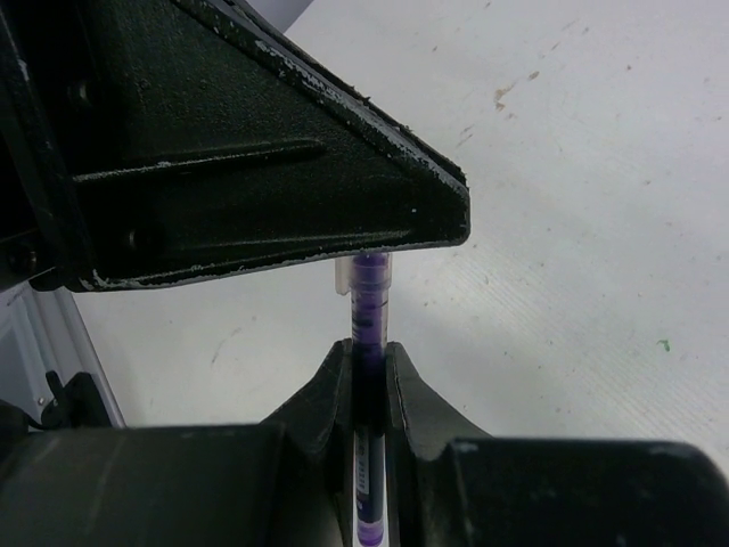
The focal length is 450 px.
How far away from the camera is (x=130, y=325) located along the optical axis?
1.570ft

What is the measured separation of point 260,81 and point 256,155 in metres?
0.014

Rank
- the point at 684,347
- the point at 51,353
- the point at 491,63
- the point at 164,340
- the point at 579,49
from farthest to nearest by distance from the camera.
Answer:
the point at 51,353 > the point at 164,340 > the point at 491,63 > the point at 579,49 > the point at 684,347

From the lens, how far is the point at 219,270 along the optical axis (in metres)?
0.095

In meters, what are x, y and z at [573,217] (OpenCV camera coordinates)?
(0.145, -0.046, 0.324)

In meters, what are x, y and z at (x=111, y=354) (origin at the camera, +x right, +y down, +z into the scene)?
(-0.282, 0.080, 0.476)

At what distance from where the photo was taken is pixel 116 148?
0.089m

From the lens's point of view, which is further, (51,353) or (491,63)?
(51,353)

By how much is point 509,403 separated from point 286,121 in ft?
0.870

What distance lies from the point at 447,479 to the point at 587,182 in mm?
335

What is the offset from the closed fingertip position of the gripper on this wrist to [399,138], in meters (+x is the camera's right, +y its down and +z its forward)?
(0.007, -0.047, -0.059)

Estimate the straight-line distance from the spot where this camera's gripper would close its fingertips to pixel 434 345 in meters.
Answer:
0.194

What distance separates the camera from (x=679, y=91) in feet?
1.055

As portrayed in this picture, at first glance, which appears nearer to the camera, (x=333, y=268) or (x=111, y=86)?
(x=111, y=86)

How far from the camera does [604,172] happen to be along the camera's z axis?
325 mm

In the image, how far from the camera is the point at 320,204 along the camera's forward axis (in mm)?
93

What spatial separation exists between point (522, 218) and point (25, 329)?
58.9 cm

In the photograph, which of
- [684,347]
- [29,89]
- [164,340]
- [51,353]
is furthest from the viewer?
[51,353]

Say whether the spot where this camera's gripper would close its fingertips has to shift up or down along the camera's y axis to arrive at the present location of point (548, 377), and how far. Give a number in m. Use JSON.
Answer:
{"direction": "down", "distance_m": 0.046}

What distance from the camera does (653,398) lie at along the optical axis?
0.882ft

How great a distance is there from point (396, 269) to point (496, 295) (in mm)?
84

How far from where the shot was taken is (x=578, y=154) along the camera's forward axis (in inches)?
13.29

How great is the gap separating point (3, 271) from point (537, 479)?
0.317ft

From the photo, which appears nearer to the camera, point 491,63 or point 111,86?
point 111,86

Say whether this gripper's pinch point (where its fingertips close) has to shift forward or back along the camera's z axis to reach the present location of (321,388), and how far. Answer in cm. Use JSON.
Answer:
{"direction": "back", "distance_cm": 4.8}

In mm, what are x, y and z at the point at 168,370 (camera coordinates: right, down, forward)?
(-201, 88, 435)

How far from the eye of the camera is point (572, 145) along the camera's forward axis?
342 millimetres
